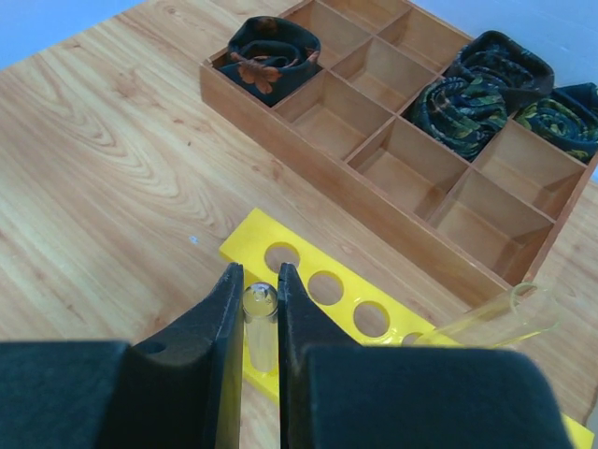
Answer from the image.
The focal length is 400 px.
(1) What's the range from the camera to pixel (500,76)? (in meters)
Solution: Pixel (500,76) sits about 0.445 m away.
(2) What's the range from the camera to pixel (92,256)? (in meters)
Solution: Pixel (92,256) sits about 0.319 m away.
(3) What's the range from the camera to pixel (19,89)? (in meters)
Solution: Pixel (19,89) sits about 0.390 m away.
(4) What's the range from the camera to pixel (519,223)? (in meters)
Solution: Pixel (519,223) sits about 0.370 m away.
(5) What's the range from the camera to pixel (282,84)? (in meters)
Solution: Pixel (282,84) sits about 0.358 m away.
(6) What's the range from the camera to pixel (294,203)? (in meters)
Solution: Pixel (294,203) sits about 0.375 m away.
